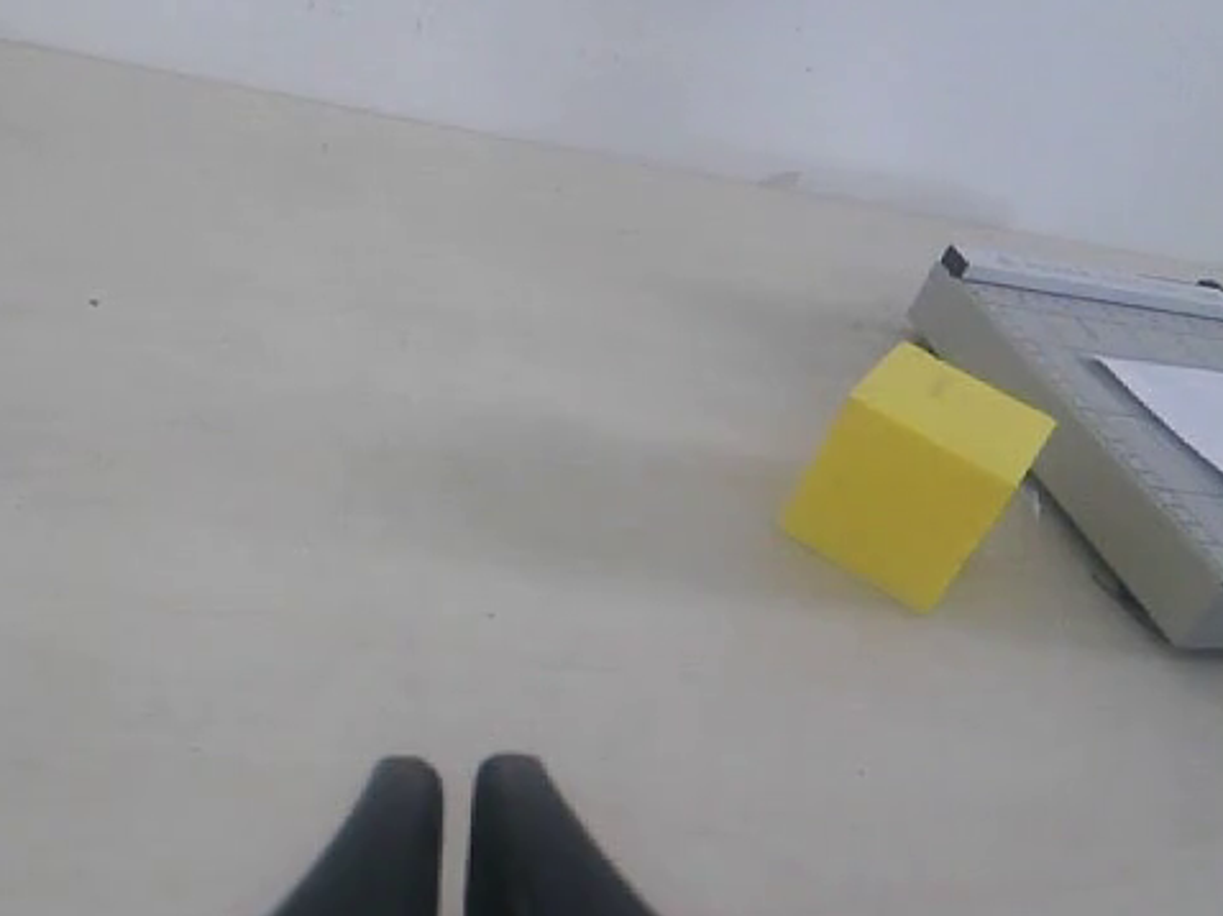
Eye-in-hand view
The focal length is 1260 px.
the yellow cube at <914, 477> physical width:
61 millimetres
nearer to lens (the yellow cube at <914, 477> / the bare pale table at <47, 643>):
The bare pale table
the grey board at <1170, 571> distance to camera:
458 millimetres
